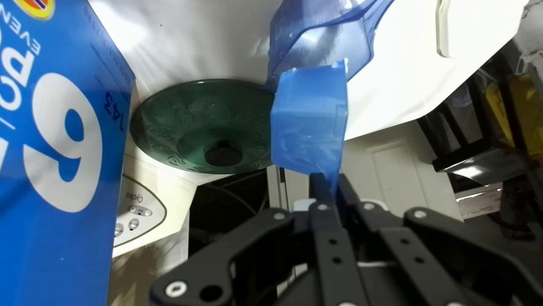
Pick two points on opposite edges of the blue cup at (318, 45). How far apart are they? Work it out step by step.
True span ~ 8.0 cm
Edges: (270, 45), (373, 45)
Apparent span = 373 - 270 = 103 px
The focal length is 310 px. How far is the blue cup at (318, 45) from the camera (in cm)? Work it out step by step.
Depth = focal length * true span / apparent span = 310 * 8.0 / 103 = 24.1 cm
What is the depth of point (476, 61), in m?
0.421
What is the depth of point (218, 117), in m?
0.376
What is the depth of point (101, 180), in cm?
23.2
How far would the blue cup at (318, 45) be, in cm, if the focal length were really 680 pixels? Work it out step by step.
Depth = focal length * true span / apparent span = 680 * 8.0 / 103 = 52.8 cm
